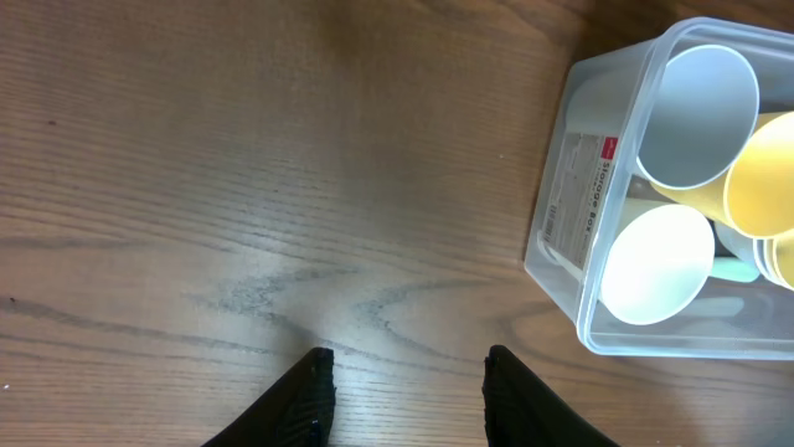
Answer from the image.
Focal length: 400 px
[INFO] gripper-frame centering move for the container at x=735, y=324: right: 32.6 centimeters, down: 18.7 centimeters
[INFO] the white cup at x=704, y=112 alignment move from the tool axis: right: 18.2 centimeters, up: 2.7 centimeters
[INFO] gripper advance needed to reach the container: 23.6 centimeters
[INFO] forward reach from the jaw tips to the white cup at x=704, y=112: 17.4 centimeters
